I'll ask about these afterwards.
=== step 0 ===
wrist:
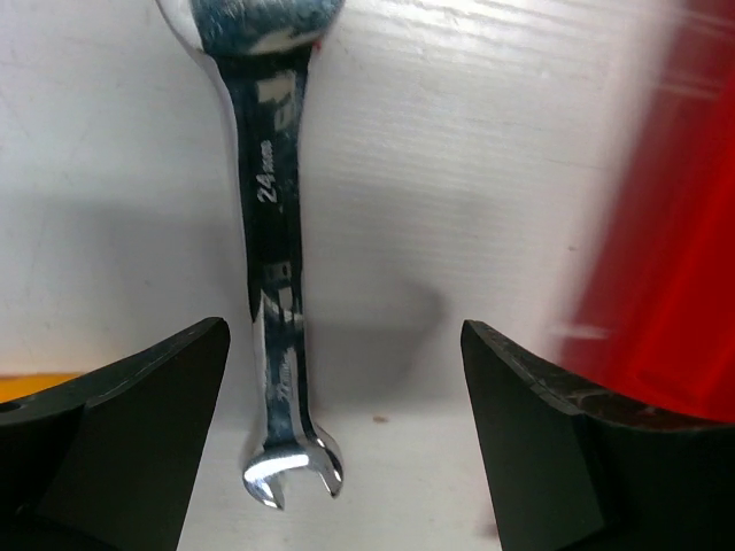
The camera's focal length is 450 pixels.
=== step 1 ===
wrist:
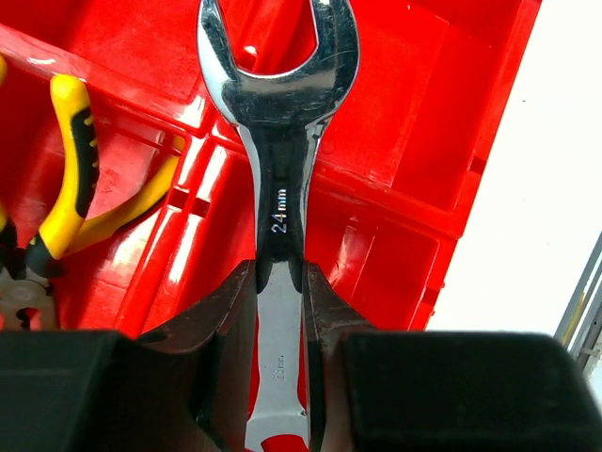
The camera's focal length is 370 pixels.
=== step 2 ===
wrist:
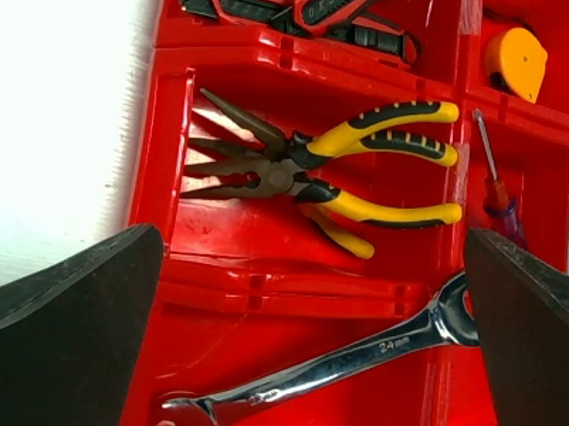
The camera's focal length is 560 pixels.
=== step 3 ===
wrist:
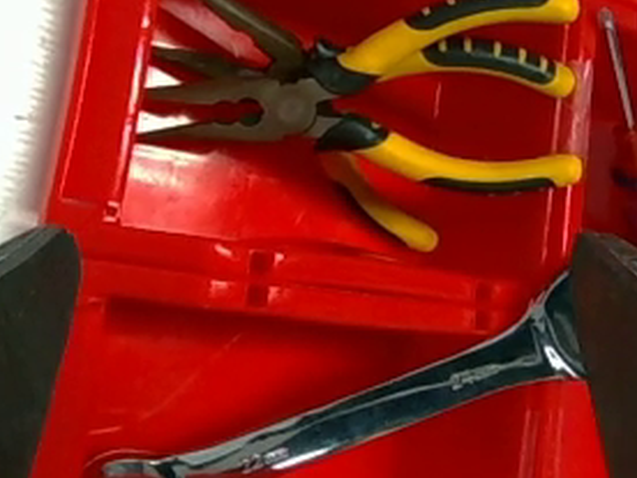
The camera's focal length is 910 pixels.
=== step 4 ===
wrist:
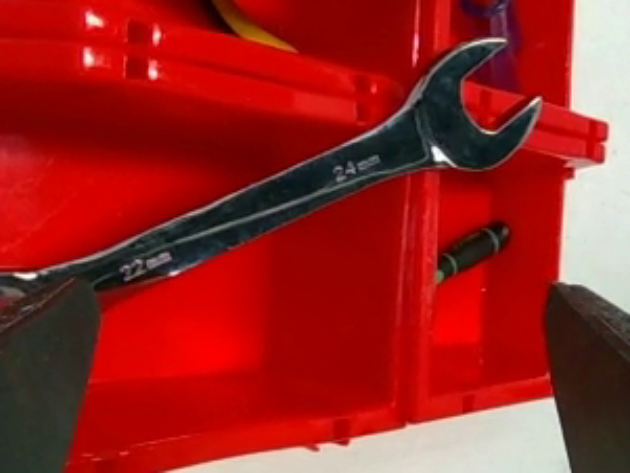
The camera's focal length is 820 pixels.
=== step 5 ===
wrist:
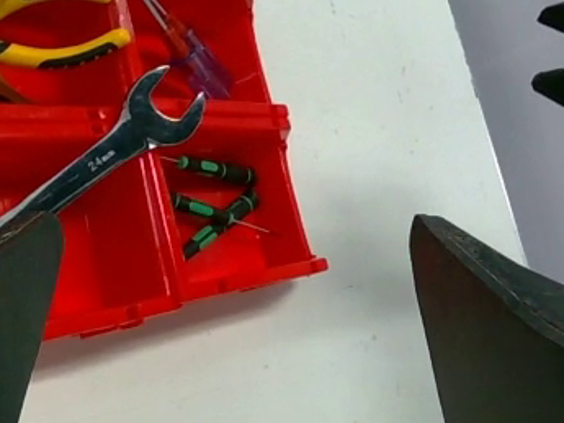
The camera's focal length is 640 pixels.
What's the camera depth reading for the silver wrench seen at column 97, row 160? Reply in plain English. The silver wrench seen at column 97, row 160 sits about 14.8 in away.
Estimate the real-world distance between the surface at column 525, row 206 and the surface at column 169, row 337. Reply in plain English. roughly 25.1 in
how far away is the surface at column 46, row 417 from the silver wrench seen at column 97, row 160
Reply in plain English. 6.3 in or so.
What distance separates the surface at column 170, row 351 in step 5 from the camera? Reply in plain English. Estimated at 18.3 in.
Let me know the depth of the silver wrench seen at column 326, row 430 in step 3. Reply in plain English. Estimated at 12.7 in.
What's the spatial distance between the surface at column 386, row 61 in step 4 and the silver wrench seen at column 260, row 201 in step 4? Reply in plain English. About 3.0 in, straight-line.
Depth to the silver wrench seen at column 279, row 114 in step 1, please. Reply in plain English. 4.3 in.
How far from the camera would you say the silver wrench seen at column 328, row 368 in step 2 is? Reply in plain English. Around 12.4 in.
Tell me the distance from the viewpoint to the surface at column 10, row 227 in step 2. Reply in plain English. Roughly 12.0 in from the viewpoint.
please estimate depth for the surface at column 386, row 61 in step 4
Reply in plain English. Close to 12.1 in.
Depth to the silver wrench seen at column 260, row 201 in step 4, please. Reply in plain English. 11.0 in.
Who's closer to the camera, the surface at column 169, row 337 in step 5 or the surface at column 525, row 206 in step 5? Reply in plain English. The surface at column 169, row 337 in step 5, I think.
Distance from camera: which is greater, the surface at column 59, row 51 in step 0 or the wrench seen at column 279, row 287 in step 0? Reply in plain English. The wrench seen at column 279, row 287 in step 0 is the farther one.
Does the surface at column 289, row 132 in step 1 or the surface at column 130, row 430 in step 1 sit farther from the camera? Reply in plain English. the surface at column 289, row 132 in step 1
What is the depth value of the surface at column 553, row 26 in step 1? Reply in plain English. Close to 10.2 in.
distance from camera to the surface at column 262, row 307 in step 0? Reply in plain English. 5.9 in, roughly.
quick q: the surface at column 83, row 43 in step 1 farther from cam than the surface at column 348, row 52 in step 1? Yes.
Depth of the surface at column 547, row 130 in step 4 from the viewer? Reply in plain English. Looks like 14.2 in.
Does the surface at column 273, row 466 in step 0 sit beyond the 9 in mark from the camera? No.
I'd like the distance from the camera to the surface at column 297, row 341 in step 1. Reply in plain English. That's 5.9 in.
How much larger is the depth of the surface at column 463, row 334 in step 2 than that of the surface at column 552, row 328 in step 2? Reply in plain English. Just about 8.8 in.
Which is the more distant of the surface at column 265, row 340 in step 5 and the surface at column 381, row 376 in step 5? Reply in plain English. My answer is the surface at column 381, row 376 in step 5.
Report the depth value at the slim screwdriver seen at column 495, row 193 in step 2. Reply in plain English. It's roughly 14.8 in from the lens.
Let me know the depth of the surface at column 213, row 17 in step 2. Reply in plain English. I'd estimate 11.6 in.
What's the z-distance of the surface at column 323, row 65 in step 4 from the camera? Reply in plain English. I'd estimate 10.8 in.
